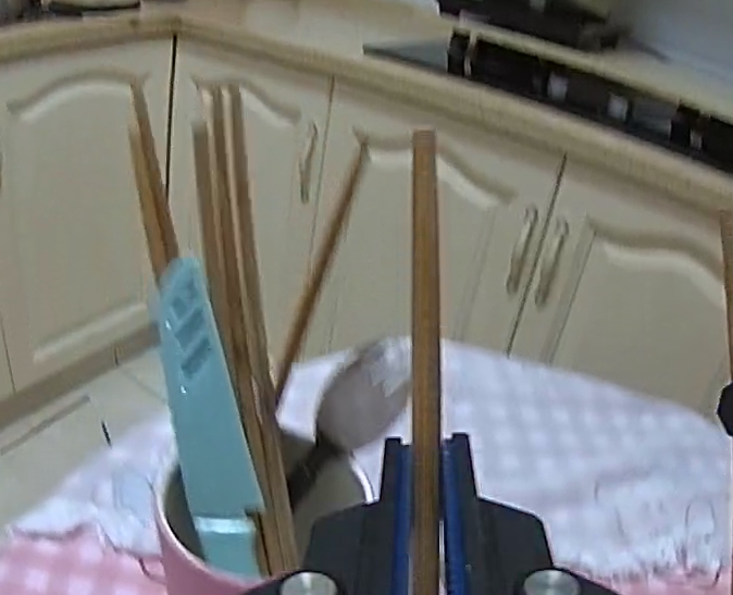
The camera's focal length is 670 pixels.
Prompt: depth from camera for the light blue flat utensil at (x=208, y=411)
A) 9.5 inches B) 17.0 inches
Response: A

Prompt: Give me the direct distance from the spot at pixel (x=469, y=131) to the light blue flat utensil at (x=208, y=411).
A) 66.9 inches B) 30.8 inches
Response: B

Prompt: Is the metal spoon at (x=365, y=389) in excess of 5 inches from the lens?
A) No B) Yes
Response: B

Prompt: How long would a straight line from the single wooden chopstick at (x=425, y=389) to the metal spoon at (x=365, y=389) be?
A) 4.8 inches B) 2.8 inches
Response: A

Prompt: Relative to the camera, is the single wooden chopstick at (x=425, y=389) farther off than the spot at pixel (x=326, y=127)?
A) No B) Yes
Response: A

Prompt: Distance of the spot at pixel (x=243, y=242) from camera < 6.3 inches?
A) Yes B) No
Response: B

